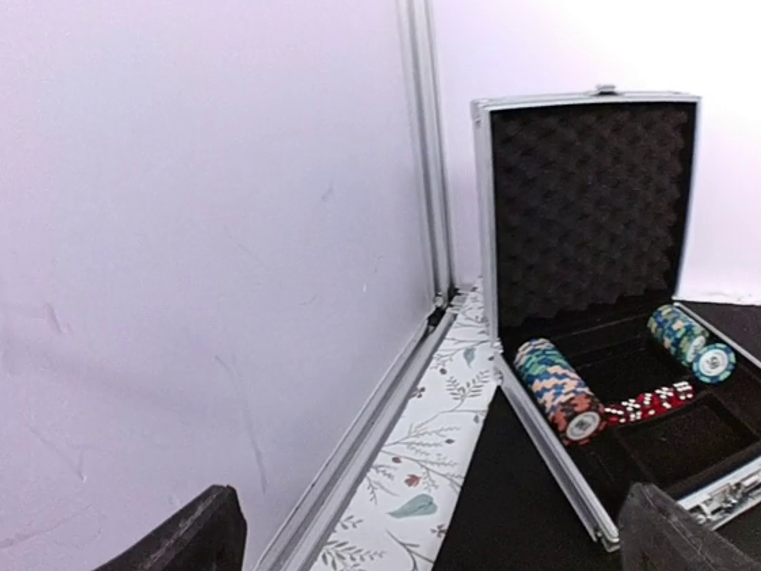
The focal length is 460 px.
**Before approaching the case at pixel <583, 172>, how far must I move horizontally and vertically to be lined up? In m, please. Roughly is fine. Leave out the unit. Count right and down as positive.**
[0.12, -0.02]

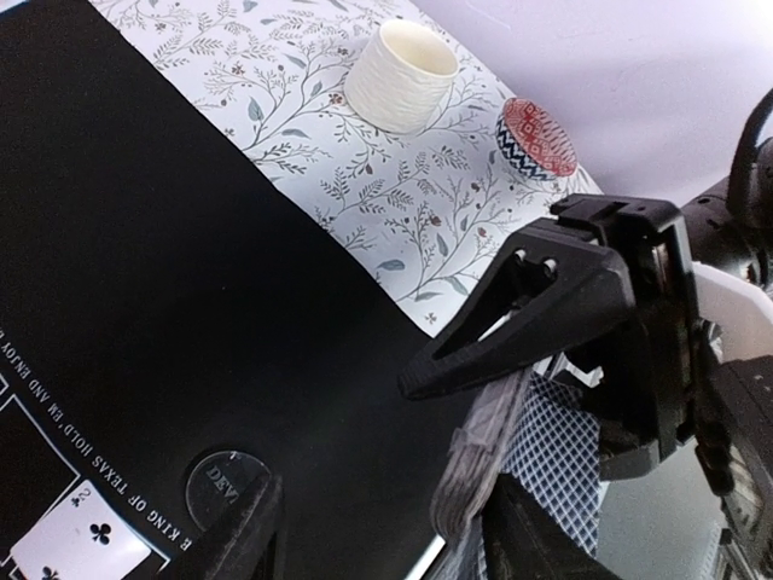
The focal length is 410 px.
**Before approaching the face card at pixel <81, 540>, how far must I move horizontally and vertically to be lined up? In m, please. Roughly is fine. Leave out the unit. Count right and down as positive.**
[-0.19, 0.13]

